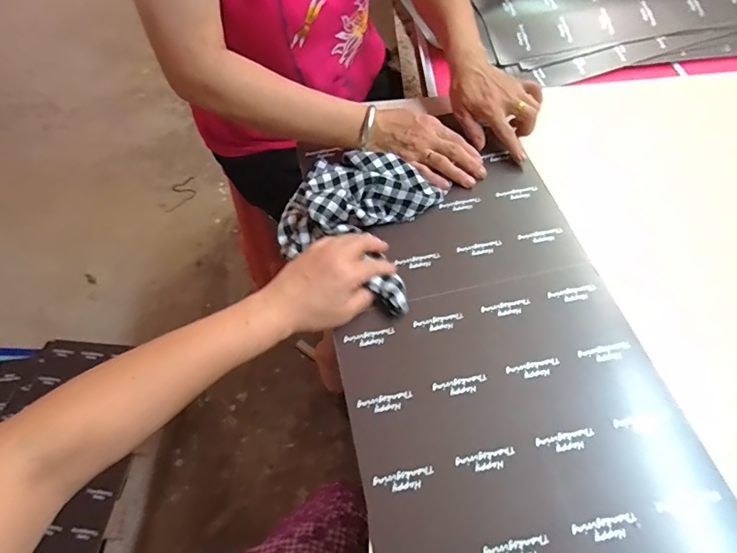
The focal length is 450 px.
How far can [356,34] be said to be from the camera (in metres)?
0.70

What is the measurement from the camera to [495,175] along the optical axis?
2.010 feet

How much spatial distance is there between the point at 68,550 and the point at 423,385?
0.89 m

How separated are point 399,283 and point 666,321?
0.38 m

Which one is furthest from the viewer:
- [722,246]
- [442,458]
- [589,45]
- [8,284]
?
[8,284]

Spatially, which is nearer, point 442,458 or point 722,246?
point 442,458

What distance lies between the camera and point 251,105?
22.22 inches

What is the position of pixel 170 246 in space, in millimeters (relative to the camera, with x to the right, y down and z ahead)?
(-667, -100, 1497)

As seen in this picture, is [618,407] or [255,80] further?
[255,80]

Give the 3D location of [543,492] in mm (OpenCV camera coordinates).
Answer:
(153, 189, 394)

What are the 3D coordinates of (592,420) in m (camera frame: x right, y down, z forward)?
(0.212, 0.136, 0.429)

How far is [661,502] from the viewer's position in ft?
1.28

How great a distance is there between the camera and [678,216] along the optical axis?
0.67 meters

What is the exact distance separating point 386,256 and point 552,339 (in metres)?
0.20

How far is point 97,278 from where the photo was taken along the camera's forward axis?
4.734 ft

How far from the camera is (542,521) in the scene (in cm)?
38.2

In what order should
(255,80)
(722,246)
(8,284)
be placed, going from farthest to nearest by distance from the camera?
(8,284)
(722,246)
(255,80)

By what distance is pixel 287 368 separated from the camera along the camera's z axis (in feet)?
4.01

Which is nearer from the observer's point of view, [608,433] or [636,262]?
[608,433]

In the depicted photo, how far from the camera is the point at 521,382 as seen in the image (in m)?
0.45

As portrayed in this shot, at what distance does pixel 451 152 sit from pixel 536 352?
0.924 ft

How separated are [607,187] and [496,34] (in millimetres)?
333

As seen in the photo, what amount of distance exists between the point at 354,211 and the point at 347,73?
36.5cm
